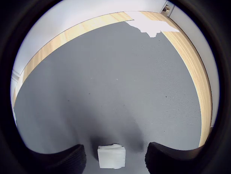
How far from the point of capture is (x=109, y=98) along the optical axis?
0.094m

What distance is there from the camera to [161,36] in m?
0.120

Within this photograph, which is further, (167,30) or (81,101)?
(167,30)

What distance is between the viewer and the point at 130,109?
0.093 metres

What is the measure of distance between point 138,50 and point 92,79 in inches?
2.27

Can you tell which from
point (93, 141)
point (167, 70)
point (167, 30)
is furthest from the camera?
point (167, 30)

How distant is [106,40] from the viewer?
0.358ft

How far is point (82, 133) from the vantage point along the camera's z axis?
3.33 inches

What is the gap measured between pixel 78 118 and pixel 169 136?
9.7cm

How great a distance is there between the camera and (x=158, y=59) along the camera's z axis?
109 mm

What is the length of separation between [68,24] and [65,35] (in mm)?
20

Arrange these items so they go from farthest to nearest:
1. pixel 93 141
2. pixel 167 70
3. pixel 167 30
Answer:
pixel 167 30 → pixel 167 70 → pixel 93 141

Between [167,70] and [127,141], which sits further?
[167,70]

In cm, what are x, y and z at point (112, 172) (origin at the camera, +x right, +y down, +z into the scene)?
(-0.3, 9.4, 7.4)

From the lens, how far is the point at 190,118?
0.312ft

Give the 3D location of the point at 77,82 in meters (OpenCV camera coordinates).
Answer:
(-0.035, -0.005, 0.096)

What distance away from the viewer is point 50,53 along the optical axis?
0.334ft

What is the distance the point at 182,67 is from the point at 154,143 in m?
0.104

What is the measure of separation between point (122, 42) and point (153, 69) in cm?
4.5

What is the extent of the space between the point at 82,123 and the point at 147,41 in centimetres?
11.7

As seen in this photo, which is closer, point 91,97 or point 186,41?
point 91,97

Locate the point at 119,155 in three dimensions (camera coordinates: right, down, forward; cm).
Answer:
(0.3, 5.9, 7.3)

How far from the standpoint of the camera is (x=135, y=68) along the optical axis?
103 mm
